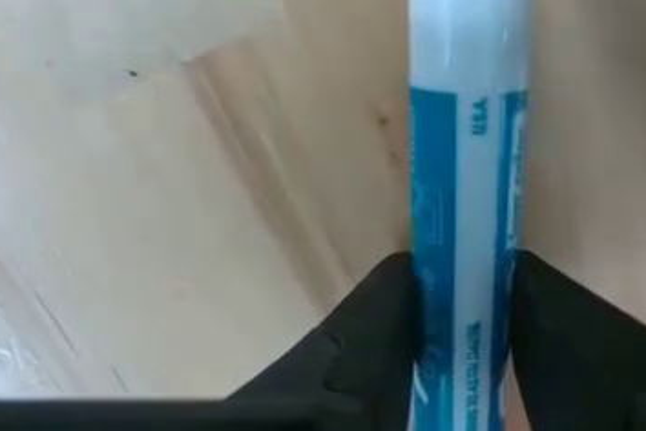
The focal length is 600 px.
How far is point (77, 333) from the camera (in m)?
0.114
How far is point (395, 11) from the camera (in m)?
0.097
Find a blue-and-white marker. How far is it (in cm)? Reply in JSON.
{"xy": [469, 8], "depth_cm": 7.9}
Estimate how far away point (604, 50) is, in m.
0.098
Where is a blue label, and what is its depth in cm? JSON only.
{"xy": [433, 105], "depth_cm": 8.4}
